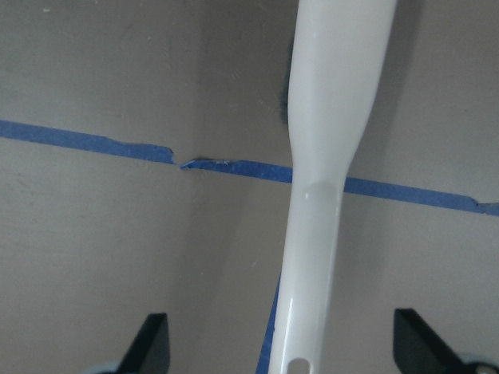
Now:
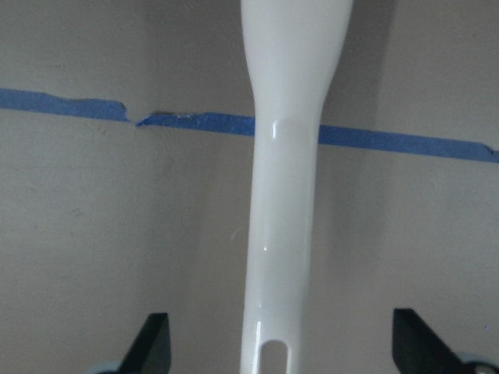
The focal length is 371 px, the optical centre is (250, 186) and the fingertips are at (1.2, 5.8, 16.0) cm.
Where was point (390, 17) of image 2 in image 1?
[399, 92]
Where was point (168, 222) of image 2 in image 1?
[199, 250]
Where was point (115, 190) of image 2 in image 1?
[155, 221]
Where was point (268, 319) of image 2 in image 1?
[295, 342]
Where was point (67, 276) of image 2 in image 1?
[102, 291]
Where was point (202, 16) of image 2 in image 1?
[245, 83]
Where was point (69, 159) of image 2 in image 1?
[119, 192]
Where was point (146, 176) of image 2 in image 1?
[184, 210]
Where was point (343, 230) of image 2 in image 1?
[349, 264]
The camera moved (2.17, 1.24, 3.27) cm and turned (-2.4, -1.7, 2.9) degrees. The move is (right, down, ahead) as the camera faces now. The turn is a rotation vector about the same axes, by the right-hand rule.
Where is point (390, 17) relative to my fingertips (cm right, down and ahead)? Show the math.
Same point in image 1: (399, 92)
Lens distortion: small
Without the rotation = (399, 92) rotated by (2.4, 1.7, -2.9) degrees = (408, 66)
Disparity in y = 66 − 17 = 49 px
Pixels from centre = 66 − 186 = -120 px
Depth = (focal length × move down − pixels from centre × move ahead) ÷ disparity = (371 × 1.24 − (-120) × 3.27) ÷ 49 = (460.04 − (-392.4)) ÷ 49 = 852.44 ÷ 49 = 17.4 cm
Right of the camera = (x − centre x) × depth ÷ focal length = (390 − 250) × 17.4 ÷ 371 = 6.6 cm
Down from the camera = (y − centre y) × depth ÷ focal length = (17 − 186) × 17.4 ÷ 371 = -7.9 cm
From the fingertips = (right, down, depth) − fingertips = (6.6, -7.9, 17.4) − (1.2, 5.8, 16.0) = (5.4, -13.7, 1.4) cm
Would the fingertips close on that exact spot? no
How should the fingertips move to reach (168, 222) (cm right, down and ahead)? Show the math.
Same point in image 1: (199, 250)
Lens distortion: small
Without the rotation = (199, 250) rotated by (2.4, 1.7, -2.9) degrees = (213, 236)
Disparity in x = 213 − 168 = 45 px
Pixels from centre = 213 − 250 = -37 px
Depth = (focal length × move right − pixels from centre × move ahead) ÷ disparity = (371 × 2.17 − (-37) × 3.27) ÷ 45 = (805.07 − (-120.99)) ÷ 45 = 926.06 ÷ 45 = 20.6 cm
Right of the camera = (x − centre x) × depth ÷ focal length = (168 − 250) × 20.6 ÷ 371 = -4.6 cm
Down from the camera = (y − centre y) × depth ÷ focal length = (222 − 186) × 20.6 ÷ 371 = 2.0 cm
From the fingertips = (right, down, depth) − fingertips = (-4.6, 2.0, 20.6) − (1.2, 5.8, 16.0) = (-5.8, -3.8, 4.6) cm
Would the fingertips close on that exact spot? no
